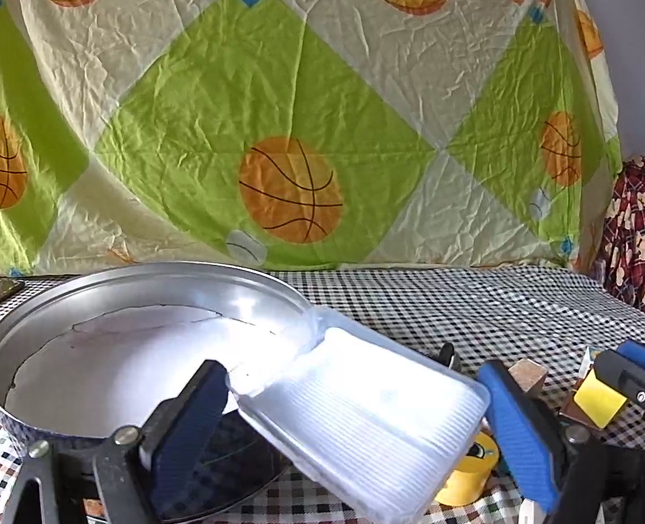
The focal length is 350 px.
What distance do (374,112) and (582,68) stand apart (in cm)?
56.2

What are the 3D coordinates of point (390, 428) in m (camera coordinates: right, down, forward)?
(0.020, 0.050, 0.093)

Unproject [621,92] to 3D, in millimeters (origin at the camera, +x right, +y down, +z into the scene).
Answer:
(736, -440, 540)

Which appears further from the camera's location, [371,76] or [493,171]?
[493,171]

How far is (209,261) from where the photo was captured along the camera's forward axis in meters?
0.532

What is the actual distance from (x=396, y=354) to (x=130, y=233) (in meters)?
0.502

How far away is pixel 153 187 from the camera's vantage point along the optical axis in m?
0.464

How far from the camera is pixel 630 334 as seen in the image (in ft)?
1.100

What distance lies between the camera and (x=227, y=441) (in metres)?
0.140

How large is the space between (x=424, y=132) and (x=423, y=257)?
21.4cm

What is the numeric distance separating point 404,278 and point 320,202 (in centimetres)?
18.2

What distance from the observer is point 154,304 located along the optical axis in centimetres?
35.2

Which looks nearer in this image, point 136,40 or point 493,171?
point 136,40

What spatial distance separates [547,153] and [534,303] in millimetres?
334

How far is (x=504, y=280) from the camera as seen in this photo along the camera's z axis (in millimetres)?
537

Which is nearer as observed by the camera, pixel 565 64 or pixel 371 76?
pixel 371 76

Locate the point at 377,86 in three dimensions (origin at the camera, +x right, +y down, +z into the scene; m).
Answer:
(0.080, -0.271, 0.478)

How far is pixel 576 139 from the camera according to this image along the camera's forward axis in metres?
0.560

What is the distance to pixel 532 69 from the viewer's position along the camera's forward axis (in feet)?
1.687

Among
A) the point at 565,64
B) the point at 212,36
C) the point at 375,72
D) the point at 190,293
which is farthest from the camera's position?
the point at 565,64

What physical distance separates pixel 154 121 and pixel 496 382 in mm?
506

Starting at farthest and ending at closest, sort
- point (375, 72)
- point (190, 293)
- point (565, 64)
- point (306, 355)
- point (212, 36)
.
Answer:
point (565, 64) > point (375, 72) > point (212, 36) > point (190, 293) > point (306, 355)

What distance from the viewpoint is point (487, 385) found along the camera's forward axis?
0.322 ft
